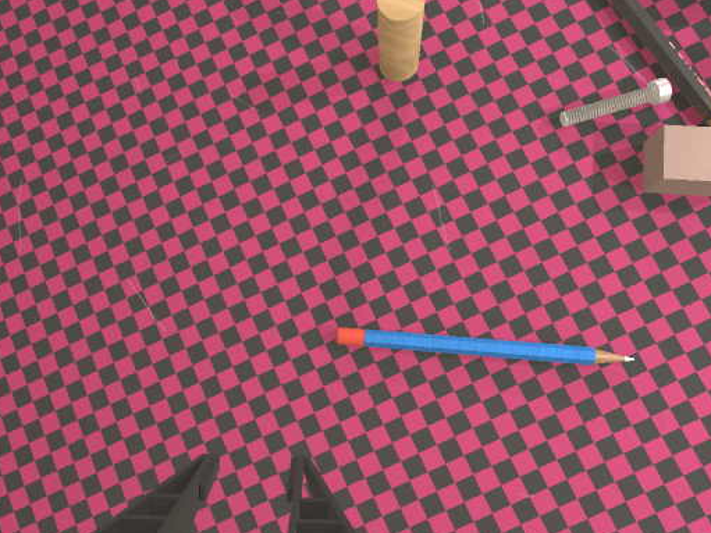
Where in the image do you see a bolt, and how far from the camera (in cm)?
(621, 102), 30.0 cm

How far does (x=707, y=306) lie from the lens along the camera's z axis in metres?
0.290

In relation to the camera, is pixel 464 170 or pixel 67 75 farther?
pixel 67 75

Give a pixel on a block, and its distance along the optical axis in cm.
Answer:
(697, 160), 28.0 cm

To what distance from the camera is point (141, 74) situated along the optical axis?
329mm

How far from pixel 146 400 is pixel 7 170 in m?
0.161

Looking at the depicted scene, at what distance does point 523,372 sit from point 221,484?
165 mm

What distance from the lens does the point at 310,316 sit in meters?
0.300

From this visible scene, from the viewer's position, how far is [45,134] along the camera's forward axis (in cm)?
32.6

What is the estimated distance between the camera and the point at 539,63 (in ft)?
1.037

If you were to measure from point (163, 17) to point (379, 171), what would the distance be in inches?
6.38

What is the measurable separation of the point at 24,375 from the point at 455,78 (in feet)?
0.951

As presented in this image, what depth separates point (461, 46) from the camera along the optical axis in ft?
1.051

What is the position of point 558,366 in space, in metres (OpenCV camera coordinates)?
(0.101, 0.050, 0.289)

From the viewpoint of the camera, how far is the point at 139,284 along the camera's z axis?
1.011ft

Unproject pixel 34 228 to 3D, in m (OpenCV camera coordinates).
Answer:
(-0.186, -0.022, 0.317)

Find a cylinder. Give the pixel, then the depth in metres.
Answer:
(400,28), 0.269 metres

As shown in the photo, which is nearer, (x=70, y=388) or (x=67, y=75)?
(x=70, y=388)

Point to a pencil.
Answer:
(476, 347)

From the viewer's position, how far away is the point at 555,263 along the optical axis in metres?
0.298
